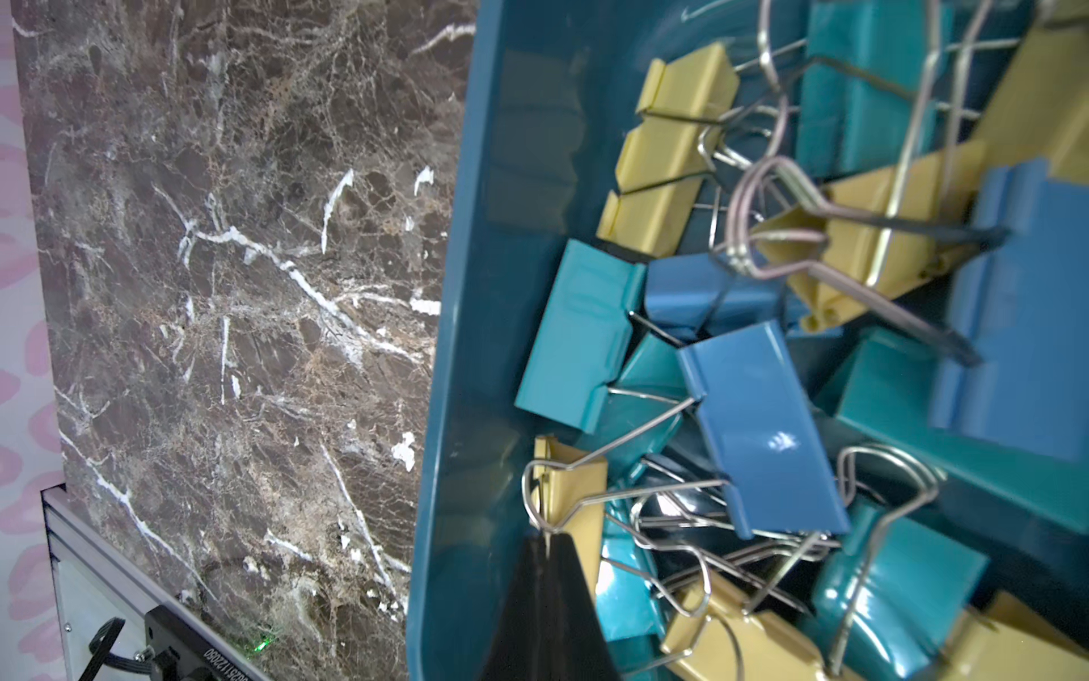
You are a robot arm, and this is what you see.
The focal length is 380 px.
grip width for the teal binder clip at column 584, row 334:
1.1 inches
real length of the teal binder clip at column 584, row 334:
1.9 inches
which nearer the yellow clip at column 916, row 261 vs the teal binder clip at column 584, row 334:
The yellow clip
